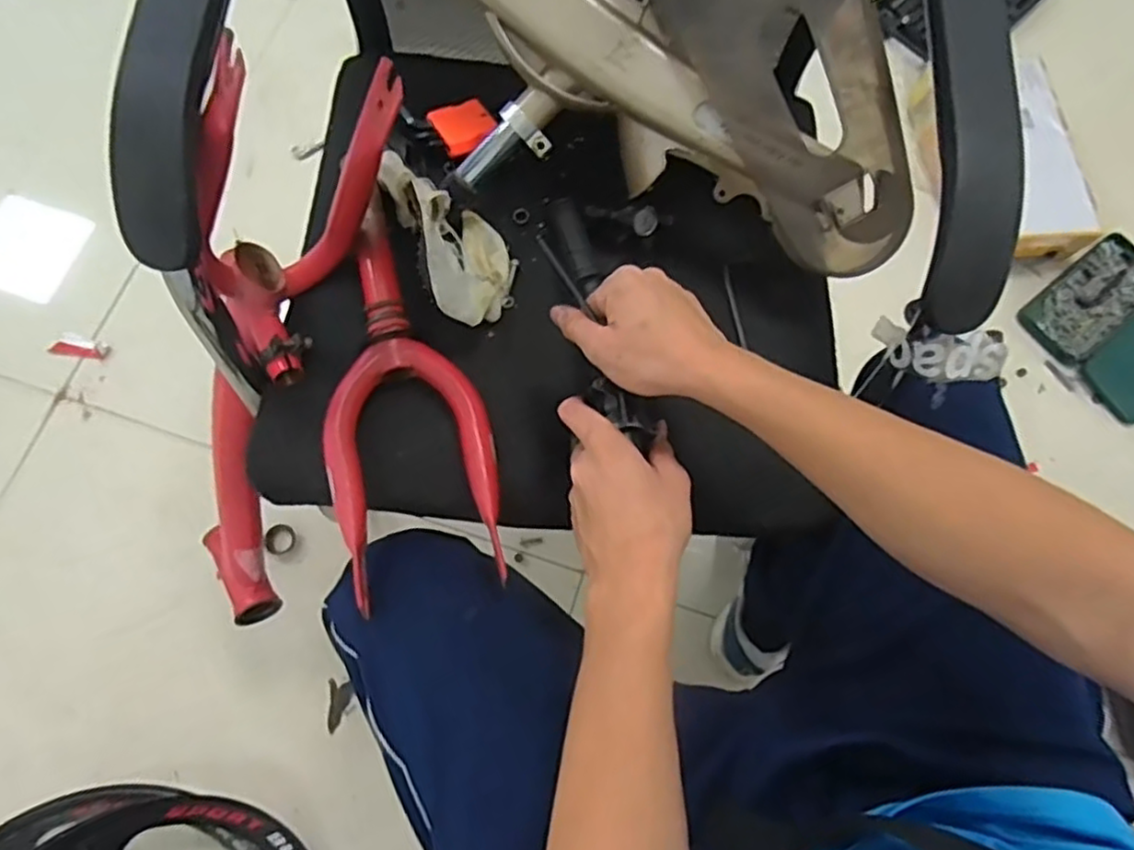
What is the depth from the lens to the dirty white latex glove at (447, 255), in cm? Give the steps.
Edge pixels: (389, 149), (473, 327)
Actual span parallel to the image plane ≈ 15.8 cm
Span in the image = √((473 - 389)² + (327 - 149)²) = 197 px
Focal length ≈ 700 px
Depth = focal length · actual span / span in the image = 700 · 15.8 / 197 = 56.1 cm
